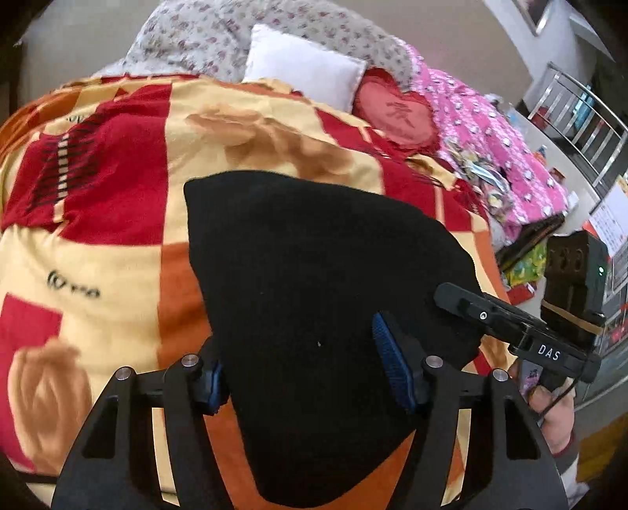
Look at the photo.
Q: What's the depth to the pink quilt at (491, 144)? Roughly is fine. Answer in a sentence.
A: It's about 80cm away.
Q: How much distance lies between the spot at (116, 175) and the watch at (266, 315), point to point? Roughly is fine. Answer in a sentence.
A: There isn't a watch in this view.
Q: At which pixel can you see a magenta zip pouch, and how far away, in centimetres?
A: This image doesn't seem to have a magenta zip pouch in it.
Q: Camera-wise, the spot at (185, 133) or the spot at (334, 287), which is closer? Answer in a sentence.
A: The spot at (334, 287) sits closer.
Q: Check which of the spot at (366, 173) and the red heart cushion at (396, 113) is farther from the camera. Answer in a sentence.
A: I'd go with the red heart cushion at (396, 113).
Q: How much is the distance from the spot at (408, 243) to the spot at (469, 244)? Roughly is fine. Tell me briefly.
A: Close to 34cm.
